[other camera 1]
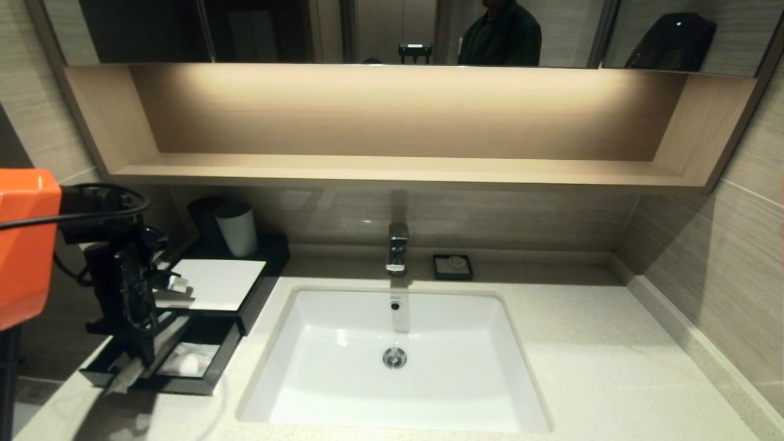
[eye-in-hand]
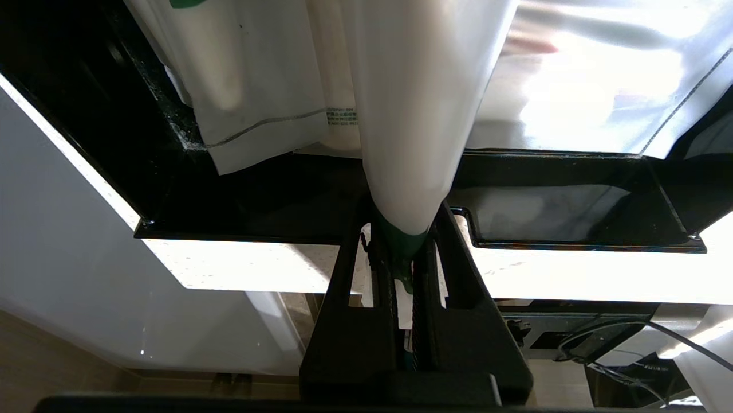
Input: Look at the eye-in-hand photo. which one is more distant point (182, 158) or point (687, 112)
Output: point (182, 158)
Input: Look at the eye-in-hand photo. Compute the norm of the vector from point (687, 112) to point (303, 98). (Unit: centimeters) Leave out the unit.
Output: 12.7
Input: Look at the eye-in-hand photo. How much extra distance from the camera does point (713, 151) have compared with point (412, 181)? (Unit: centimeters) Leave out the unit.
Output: 3.6
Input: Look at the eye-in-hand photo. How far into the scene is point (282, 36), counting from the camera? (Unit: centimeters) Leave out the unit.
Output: 10.4
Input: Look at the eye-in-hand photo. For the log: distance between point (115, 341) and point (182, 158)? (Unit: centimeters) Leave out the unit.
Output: 98.3
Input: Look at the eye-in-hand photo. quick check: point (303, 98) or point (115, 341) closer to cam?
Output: point (303, 98)
